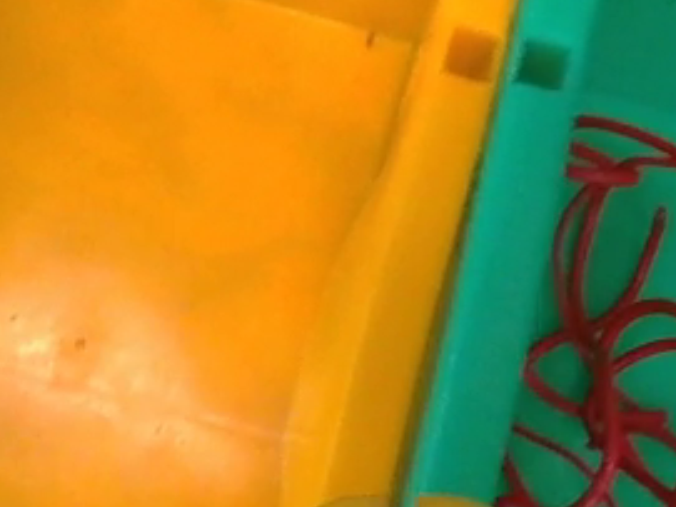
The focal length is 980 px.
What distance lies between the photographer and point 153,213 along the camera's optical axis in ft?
0.663

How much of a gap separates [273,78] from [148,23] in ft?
0.095

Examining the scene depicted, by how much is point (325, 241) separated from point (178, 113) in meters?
0.041

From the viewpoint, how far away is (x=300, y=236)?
0.660ft

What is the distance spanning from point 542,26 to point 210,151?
0.303 ft

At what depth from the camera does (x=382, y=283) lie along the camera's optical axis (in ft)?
0.416

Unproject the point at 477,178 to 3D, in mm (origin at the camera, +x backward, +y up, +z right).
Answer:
(-129, 10, 19)

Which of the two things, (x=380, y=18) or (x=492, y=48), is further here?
(x=380, y=18)

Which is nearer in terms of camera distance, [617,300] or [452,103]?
[452,103]

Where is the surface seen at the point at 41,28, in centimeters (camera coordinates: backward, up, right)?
(-20.5, 4.7, -6.2)

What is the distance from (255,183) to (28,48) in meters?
0.056

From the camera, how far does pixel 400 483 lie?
0.126 meters

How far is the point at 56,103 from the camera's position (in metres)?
0.204

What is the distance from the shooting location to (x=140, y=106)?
0.204m

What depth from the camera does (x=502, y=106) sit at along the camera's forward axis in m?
0.128

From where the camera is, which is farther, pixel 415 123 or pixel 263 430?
pixel 263 430

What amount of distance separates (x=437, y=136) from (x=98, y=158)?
9.7cm

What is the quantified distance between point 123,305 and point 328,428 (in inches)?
3.32

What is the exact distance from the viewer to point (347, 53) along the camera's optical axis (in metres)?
0.205

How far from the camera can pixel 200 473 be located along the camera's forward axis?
0.197 meters

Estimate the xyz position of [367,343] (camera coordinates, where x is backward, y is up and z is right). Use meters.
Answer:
(-0.126, -0.011, 0.004)
